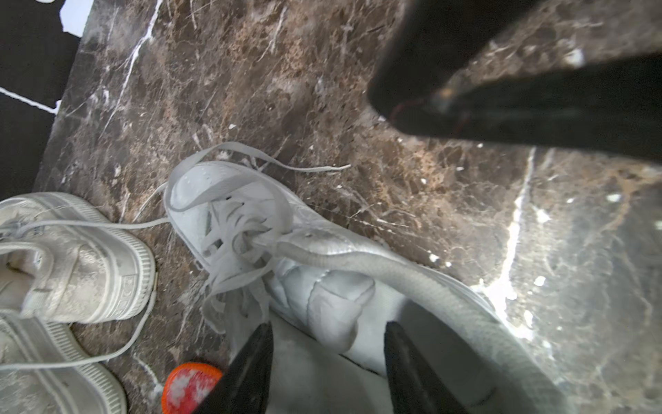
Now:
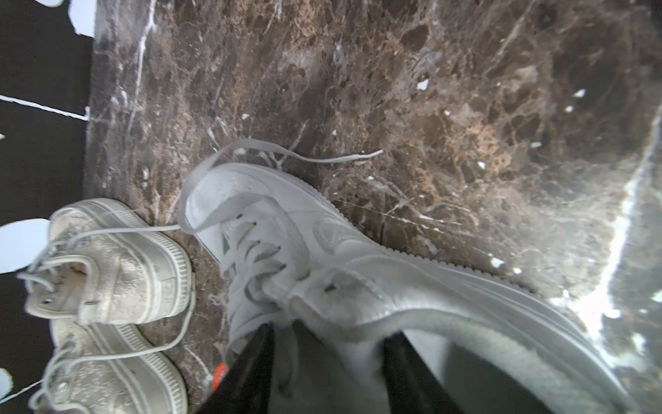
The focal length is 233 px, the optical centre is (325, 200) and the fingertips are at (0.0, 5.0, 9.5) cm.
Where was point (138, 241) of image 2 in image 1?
[100, 235]
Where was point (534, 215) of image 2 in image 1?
[459, 220]
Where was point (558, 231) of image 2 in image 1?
[475, 233]
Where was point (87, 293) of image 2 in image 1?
[38, 280]
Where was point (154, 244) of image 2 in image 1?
[117, 240]
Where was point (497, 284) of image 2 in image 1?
[434, 271]
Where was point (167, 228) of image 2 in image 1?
[133, 227]
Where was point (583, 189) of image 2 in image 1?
[490, 202]
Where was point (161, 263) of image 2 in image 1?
[124, 258]
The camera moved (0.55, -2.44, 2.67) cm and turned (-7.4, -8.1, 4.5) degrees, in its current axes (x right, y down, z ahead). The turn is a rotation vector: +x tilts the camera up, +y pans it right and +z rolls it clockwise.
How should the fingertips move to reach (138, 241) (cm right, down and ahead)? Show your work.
In image 1: (100, 235)
Lens distortion: small
With the camera's turn undone = (100, 235) rotated by (7.4, 8.1, -4.5) degrees = (161, 217)
Parallax in y = 217 − 241 = -24 px
Pixels from centre = 217 − 200 = 17 px
Depth = (focal length × move down − pixels from centre × move ahead) ÷ parallax = (233 × (-2.44) − 17 × 2.67) ÷ (-24) = (-568.52 − 45.39) ÷ (-24) = -613.91 ÷ (-24) = 25.6 cm
Right of the camera ≈ -20.5 cm
Down from the camera ≈ 4.3 cm
From the fingertips = (right, down, depth) − fingertips = (-20.5, 4.3, 25.6) − (0.0, 5.0, 9.5) = (-20.5, -0.7, 16.1) cm
Is that point where the fingertips would close? no
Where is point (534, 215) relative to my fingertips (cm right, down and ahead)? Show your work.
In image 1: (459, 220)
Lens distortion: small
With the camera's turn undone = (459, 220) rotated by (7.4, 8.1, -4.5) degrees = (507, 177)
Parallax in y = 177 − 215 = -38 px
Pixels from centre = 177 − 200 = -23 px
Depth = (focal length × move down − pixels from centre × move ahead) ÷ parallax = (233 × (-2.44) − (-23) × 2.67) ÷ (-38) = (-568.52 − (-61.41)) ÷ (-38) = -507.11 ÷ (-38) = 13.3 cm
Right of the camera = (x − centre x) × depth ÷ focal length = (534 − 325) × 13.3 ÷ 233 = 11.9 cm
Down from the camera = (y − centre y) × depth ÷ focal length = (215 − 200) × 13.3 ÷ 233 = 0.9 cm
From the fingertips = (right, down, depth) − fingertips = (11.9, 0.9, 13.3) − (0.0, 5.0, 9.5) = (11.9, -4.1, 3.8) cm
Is that point where the fingertips would close? no
